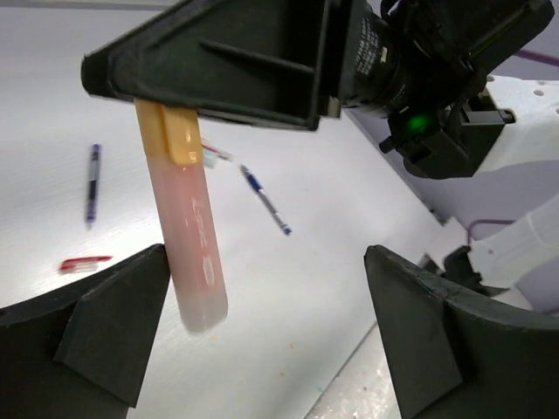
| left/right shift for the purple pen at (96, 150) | 23.4 centimeters to the left |
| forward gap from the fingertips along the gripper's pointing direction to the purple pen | 26.1 centimeters |
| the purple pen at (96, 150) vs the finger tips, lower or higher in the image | higher |
